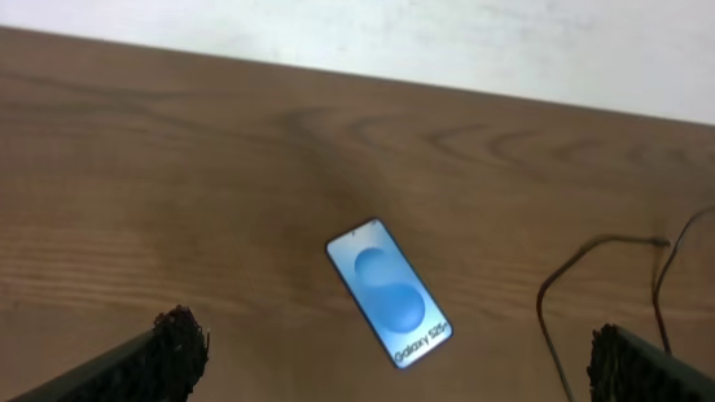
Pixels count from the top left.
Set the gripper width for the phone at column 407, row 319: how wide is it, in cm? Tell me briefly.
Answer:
In reality, the phone at column 407, row 319 is 7.3 cm wide.
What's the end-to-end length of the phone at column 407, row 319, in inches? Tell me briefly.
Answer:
The span of the phone at column 407, row 319 along its longest direction is 6.1 in.
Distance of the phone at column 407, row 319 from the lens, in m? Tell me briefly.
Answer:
The camera sees the phone at column 407, row 319 at a depth of 0.446 m.
